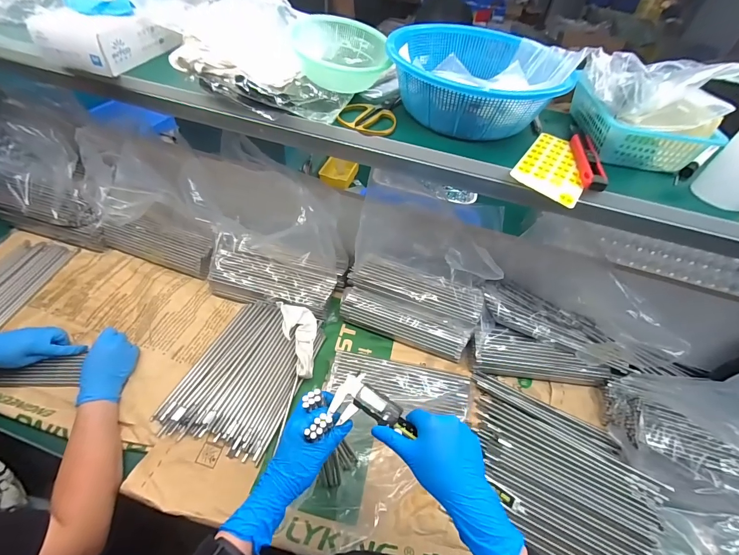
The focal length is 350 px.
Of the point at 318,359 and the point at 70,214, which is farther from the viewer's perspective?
the point at 70,214

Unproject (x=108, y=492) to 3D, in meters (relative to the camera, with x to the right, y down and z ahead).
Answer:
(-0.411, 0.338, 0.549)

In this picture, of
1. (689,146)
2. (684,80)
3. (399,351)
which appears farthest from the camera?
(399,351)

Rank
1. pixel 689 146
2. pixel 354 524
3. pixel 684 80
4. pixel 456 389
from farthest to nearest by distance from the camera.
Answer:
pixel 456 389
pixel 354 524
pixel 689 146
pixel 684 80

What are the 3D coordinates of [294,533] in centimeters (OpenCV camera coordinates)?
(-11.7, 39.7, 54.3)

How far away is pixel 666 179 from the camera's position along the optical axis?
51.5 cm

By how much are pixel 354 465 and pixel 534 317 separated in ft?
1.550

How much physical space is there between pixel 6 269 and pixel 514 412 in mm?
1207

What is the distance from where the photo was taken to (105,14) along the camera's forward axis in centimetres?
56.6

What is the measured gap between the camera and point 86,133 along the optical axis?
0.717 m

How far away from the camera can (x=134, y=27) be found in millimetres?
584

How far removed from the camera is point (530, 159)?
20.09 inches

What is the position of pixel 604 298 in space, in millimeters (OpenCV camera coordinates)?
(418, 37, 621)

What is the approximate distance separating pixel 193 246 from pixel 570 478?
90.2cm

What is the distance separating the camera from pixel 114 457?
1.927 feet

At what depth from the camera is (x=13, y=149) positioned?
2.905 feet

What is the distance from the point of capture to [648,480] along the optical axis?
1.992 ft

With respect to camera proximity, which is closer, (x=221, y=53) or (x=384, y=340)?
(x=221, y=53)

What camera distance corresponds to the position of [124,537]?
0.759m

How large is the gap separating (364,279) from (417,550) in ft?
1.613

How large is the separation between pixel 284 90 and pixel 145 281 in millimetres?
590

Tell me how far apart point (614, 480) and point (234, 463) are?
66.2 centimetres

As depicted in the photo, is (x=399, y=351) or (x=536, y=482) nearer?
(x=536, y=482)
